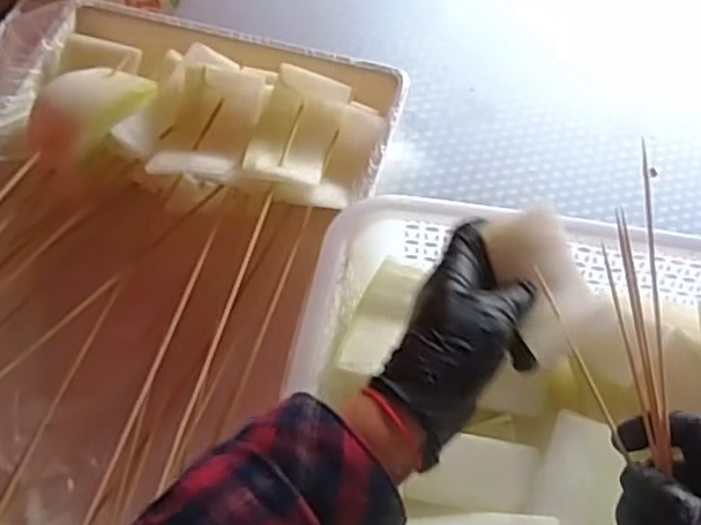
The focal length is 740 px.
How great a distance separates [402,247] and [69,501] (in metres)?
0.25

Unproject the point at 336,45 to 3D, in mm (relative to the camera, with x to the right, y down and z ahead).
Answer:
(-7, -184, 636)

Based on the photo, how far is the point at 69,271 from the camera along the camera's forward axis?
542 millimetres

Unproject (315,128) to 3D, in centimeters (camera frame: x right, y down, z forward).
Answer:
(-1.9, -9.2, 51.9)

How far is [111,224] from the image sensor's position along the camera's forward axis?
54.6cm

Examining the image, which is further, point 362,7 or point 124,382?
point 362,7

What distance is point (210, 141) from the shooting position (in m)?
0.52

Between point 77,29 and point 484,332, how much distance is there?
1.327 feet

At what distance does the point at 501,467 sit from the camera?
437mm

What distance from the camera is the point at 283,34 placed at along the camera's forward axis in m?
0.65

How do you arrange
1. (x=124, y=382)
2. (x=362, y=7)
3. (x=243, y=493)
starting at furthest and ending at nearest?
(x=362, y=7)
(x=124, y=382)
(x=243, y=493)

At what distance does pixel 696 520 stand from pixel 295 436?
184 mm

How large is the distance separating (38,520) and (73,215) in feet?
0.61

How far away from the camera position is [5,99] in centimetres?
55.5

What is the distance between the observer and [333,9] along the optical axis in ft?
2.17

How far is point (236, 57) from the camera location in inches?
21.10

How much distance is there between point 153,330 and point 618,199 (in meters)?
0.34

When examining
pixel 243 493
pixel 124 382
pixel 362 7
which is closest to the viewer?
pixel 243 493

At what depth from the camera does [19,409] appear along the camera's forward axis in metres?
0.49

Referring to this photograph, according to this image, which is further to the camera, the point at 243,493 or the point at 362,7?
the point at 362,7

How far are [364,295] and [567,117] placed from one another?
24.5 cm

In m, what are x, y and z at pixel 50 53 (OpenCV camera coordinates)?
(-0.203, -0.149, 0.577)
